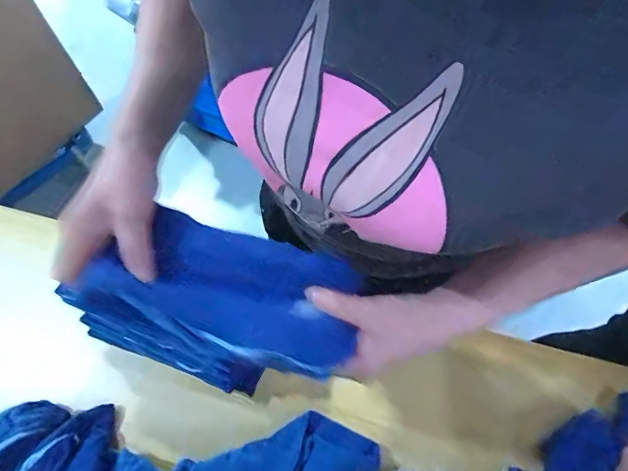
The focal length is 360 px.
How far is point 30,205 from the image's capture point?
53.20 inches

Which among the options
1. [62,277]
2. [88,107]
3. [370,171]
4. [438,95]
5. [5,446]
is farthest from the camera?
[88,107]

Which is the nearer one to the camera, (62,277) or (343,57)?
(343,57)

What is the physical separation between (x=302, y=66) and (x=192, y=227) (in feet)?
0.684

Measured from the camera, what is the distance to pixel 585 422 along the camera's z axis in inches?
20.04

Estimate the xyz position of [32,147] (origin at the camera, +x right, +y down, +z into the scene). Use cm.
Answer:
(-116.0, -36.3, 149.3)

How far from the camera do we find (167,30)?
346mm

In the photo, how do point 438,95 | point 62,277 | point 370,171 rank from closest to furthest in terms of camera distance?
point 438,95 → point 370,171 → point 62,277

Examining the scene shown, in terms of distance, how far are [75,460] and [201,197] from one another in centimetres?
115.0

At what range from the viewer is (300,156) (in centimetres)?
21.9

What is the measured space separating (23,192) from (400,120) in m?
1.607

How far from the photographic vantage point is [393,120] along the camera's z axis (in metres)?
0.190

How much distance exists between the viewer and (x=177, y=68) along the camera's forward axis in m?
0.359

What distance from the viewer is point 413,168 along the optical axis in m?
0.199

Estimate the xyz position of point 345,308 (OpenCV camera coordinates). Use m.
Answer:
(0.028, 0.066, 0.329)

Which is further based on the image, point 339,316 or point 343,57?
point 339,316

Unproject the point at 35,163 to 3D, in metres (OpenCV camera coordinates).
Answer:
(-1.180, -0.305, 1.537)

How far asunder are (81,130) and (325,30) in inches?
67.48

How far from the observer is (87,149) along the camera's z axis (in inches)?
61.46

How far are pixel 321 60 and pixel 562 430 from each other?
0.617 m

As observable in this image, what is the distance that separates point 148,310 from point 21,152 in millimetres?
1609

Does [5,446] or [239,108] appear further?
[5,446]

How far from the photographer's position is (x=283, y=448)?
1.633 feet
